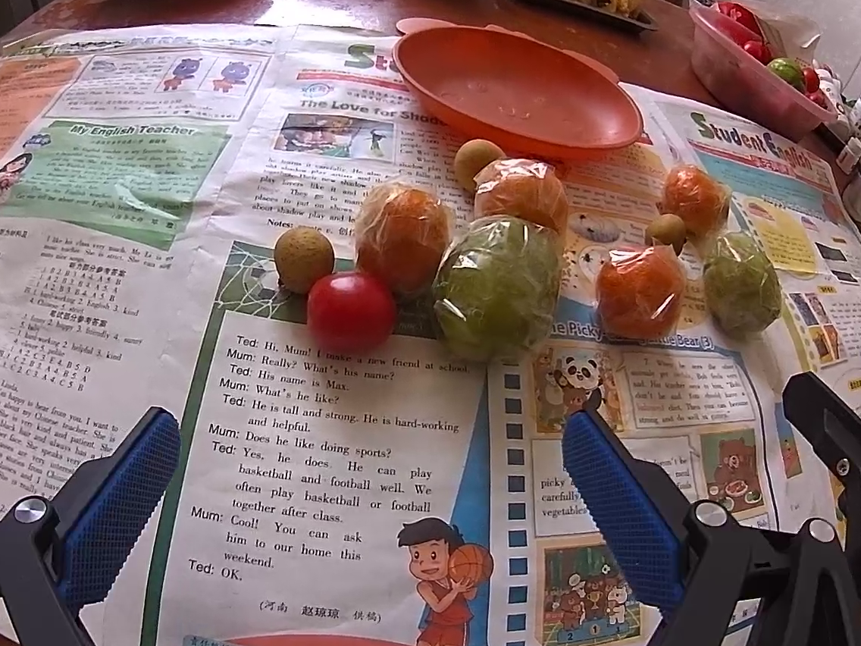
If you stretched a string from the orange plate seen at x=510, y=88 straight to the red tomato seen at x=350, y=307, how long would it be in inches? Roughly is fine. 8 inches
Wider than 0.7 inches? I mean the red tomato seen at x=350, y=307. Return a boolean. true
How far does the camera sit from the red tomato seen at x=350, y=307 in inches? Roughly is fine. 6 inches
